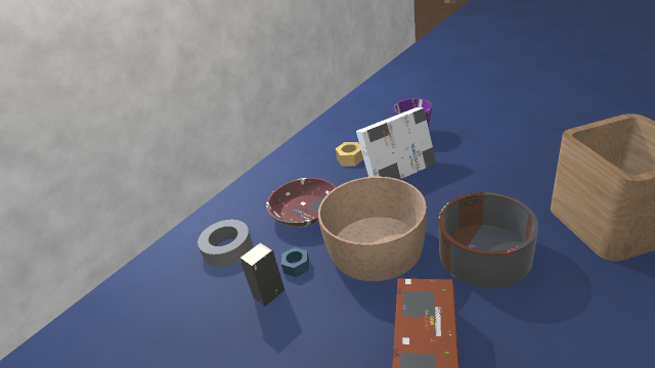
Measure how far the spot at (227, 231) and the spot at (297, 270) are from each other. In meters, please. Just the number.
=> 0.11
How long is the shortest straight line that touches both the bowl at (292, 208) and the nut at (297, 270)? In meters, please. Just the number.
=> 0.03
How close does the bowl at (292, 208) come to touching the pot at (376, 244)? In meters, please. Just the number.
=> 0.01
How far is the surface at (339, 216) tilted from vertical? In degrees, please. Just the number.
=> 7
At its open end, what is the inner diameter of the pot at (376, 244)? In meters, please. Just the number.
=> 0.10
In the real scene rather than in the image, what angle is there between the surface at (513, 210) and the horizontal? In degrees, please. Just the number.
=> 90
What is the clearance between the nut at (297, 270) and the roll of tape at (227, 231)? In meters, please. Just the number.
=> 0.05
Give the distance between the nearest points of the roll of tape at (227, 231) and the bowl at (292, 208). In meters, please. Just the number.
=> 0.03
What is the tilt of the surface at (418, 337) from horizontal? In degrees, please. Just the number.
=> 0
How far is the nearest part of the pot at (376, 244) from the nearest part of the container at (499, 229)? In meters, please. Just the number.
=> 0.01
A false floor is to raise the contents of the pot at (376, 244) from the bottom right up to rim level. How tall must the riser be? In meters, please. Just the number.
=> 0.05
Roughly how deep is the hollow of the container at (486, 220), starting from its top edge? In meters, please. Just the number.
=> 0.04
